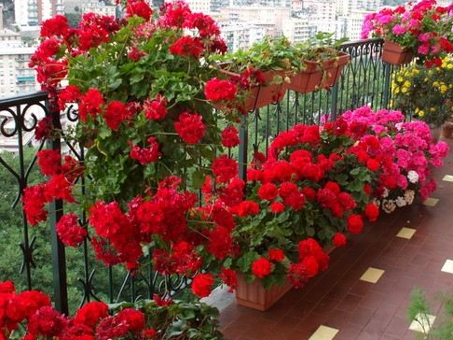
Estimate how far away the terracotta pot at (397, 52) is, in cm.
535.9
